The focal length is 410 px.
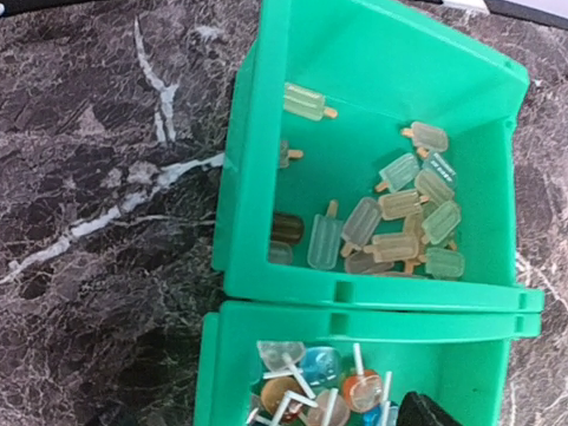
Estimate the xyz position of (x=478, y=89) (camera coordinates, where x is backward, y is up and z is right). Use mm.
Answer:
(-189, 64, 102)

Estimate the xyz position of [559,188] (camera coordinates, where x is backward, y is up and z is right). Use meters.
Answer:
(-0.297, 0.021, 0.239)

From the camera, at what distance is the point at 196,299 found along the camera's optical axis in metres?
0.180

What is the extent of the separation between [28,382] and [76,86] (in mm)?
142

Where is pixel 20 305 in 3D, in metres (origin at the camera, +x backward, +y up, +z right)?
(-0.150, -0.042, -0.116)

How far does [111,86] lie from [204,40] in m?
0.056

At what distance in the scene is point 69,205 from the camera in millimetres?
165

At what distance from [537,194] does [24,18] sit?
36.9cm

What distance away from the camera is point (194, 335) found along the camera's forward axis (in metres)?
0.177

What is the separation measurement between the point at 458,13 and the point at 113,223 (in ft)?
0.961

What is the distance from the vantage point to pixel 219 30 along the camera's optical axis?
203mm

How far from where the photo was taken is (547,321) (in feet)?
0.886

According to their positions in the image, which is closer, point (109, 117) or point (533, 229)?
point (109, 117)

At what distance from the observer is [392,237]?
0.690ft

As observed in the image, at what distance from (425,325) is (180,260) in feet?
0.359

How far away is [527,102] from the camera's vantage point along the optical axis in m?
0.296

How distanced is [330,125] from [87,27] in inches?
5.51

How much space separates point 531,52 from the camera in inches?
12.36

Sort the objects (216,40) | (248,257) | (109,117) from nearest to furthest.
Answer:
(248,257), (109,117), (216,40)

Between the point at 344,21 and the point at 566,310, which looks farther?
the point at 566,310

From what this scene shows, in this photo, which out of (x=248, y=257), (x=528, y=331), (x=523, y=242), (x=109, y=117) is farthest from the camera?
(x=523, y=242)

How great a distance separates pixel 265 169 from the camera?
11.5cm

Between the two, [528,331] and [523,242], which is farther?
[523,242]
